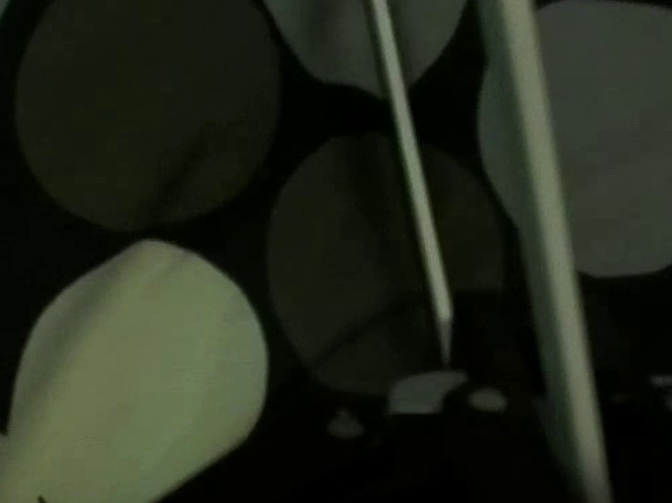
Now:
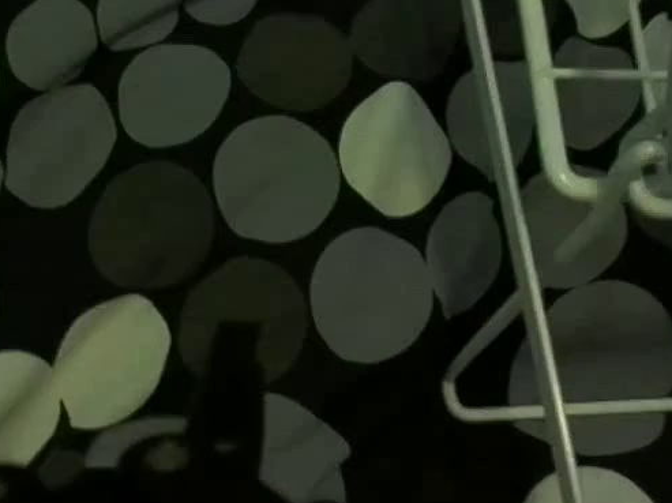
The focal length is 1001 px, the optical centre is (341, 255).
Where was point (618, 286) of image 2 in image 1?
out of view
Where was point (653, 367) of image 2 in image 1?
out of view
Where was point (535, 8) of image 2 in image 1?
out of view
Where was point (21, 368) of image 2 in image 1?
out of view
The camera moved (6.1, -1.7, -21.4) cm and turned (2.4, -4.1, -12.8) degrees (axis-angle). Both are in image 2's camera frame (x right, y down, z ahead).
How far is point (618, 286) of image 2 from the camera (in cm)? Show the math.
In image 1: out of view, so can't triangulate
Depth by eye ≈ 42.2 cm
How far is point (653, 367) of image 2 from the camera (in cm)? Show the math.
In image 1: out of view, so can't triangulate
Depth by eye ≈ 43.0 cm
